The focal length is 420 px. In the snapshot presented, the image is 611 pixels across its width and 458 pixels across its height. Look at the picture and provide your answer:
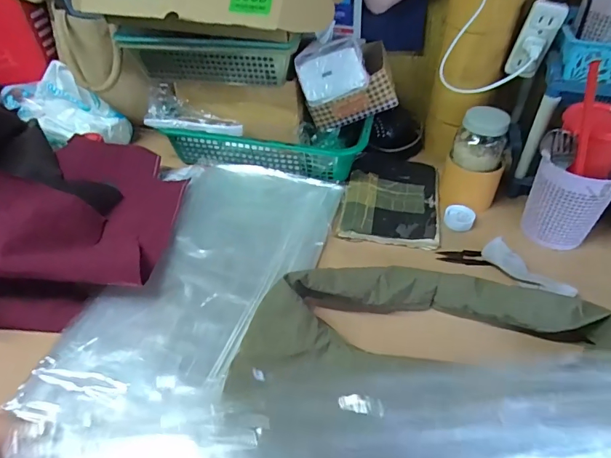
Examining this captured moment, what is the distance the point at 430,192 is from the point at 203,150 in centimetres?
37.5

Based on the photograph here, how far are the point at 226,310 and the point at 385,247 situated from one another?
22.8 cm

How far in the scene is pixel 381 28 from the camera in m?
0.700

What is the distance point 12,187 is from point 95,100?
0.873 feet

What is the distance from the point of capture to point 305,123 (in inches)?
26.16

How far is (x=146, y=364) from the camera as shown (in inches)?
17.35

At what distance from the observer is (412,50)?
724mm

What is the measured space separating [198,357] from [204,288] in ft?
0.308

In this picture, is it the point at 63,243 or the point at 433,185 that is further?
the point at 433,185

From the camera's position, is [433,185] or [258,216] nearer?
[258,216]

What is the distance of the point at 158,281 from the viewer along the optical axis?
0.519 m

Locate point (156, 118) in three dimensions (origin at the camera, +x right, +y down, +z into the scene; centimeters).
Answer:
(-22.9, -17.0, 64.8)

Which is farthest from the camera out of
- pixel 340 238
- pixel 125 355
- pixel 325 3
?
pixel 340 238

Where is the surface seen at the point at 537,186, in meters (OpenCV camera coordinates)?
(0.304, -0.056, 0.543)

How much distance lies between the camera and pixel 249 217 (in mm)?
602

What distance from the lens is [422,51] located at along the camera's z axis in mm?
724

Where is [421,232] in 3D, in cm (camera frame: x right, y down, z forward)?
(16.4, 0.6, 58.7)

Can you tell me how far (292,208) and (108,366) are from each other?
0.304 metres

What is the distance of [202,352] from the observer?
44.8cm

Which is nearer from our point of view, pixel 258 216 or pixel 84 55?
pixel 258 216

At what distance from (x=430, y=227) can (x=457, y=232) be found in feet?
0.134

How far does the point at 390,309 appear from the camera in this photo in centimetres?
49.0

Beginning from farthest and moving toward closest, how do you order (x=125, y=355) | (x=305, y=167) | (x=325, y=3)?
(x=305, y=167) → (x=325, y=3) → (x=125, y=355)
